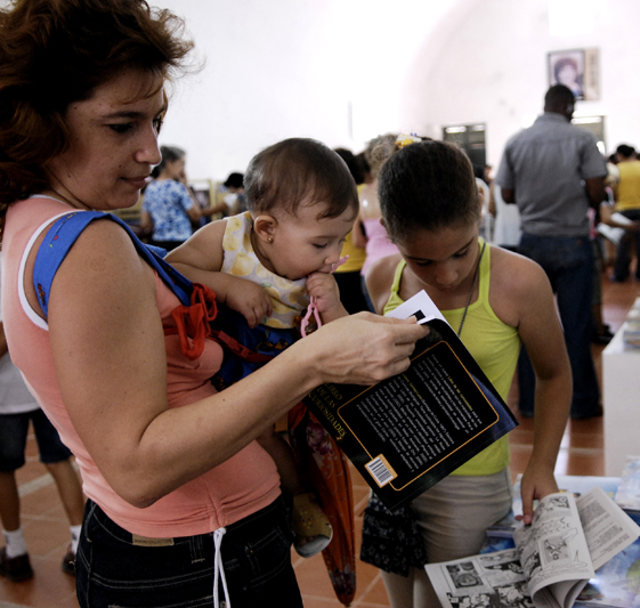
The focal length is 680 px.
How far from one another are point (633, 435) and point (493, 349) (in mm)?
1516

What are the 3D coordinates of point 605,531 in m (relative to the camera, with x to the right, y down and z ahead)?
(0.54, 0.43, 1.30)

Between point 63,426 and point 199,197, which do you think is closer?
point 63,426

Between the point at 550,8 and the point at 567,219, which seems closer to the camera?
the point at 567,219

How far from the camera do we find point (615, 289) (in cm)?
935

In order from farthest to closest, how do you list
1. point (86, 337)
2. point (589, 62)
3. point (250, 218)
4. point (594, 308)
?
point (589, 62)
point (594, 308)
point (250, 218)
point (86, 337)

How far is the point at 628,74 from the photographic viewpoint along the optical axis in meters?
14.5

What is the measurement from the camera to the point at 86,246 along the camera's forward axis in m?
0.84

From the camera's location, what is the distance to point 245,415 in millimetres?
846

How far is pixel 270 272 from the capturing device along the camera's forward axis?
136 cm

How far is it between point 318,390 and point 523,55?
16.1 metres

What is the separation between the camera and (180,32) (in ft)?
3.31

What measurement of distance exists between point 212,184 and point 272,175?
23.7 feet

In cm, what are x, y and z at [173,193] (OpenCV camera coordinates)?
(-114, -86, 534)

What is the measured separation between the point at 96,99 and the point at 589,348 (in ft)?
12.3

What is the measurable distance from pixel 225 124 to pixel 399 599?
7.74 m

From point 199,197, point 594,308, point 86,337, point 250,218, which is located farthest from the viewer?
point 199,197

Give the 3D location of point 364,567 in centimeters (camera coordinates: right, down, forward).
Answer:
(18, 109, 283)

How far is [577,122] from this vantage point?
1484 cm

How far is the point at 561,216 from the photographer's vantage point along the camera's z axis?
408 centimetres

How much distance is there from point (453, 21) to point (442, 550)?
609 inches

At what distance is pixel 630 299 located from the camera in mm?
8362

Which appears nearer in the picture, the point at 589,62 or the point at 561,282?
the point at 561,282
